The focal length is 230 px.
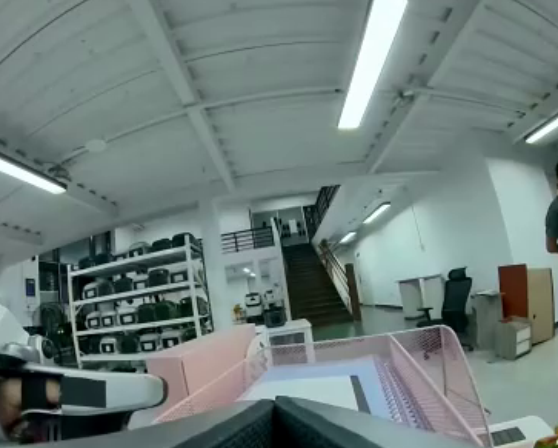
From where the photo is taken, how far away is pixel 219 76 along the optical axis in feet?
5.960

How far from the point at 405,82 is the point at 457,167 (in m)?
1.664

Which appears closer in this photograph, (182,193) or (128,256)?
(128,256)

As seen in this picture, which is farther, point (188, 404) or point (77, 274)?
point (77, 274)

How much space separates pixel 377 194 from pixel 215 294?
3.593m

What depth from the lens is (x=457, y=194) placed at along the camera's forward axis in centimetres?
295.4

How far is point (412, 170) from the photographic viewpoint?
340.5 centimetres

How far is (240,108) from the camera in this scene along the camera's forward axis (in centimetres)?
221.4

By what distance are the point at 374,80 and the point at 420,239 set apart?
317.8cm

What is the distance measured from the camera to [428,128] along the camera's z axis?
8.873 ft

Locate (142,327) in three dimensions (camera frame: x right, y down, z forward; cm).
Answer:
(-177.8, 124.3, 250.8)

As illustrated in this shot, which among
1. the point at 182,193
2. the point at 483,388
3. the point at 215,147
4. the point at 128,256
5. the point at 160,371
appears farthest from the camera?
the point at 182,193

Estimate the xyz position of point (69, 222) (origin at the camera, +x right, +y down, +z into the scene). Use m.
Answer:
(-3.578, -0.226, 3.266)

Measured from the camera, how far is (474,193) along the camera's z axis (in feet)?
8.721

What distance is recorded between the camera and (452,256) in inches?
120.15

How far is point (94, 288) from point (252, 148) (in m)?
2.954

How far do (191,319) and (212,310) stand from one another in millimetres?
478

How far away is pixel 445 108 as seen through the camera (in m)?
2.334

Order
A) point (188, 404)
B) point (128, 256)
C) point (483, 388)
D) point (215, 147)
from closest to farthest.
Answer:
point (188, 404), point (483, 388), point (215, 147), point (128, 256)

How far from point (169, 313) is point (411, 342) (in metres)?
2.911

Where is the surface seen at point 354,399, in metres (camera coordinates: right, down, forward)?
(0.086, 0.189, 0.201)

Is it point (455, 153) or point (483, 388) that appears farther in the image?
point (455, 153)

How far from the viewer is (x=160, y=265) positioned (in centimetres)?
317.2
